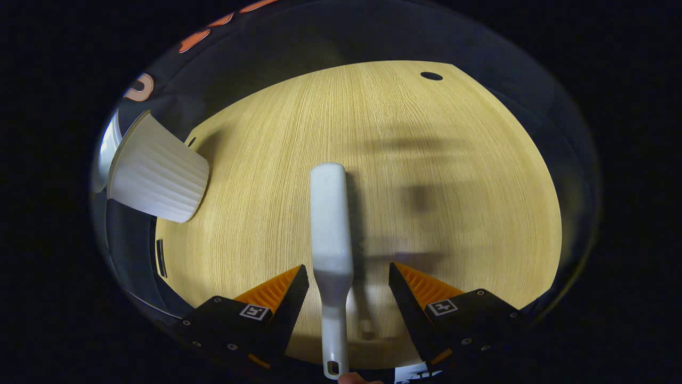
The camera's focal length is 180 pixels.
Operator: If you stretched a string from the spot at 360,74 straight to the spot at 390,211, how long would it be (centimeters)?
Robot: Close to 38.3 centimeters.
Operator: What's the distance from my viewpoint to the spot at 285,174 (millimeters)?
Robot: Its depth is about 249 millimeters.
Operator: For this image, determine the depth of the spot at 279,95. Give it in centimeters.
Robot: Around 35.7 centimeters.
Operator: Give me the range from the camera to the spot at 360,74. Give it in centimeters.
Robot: About 31.8 centimeters from the camera.
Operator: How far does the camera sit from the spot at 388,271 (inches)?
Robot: 6.7 inches from the camera.
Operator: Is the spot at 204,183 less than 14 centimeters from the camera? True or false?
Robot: False.
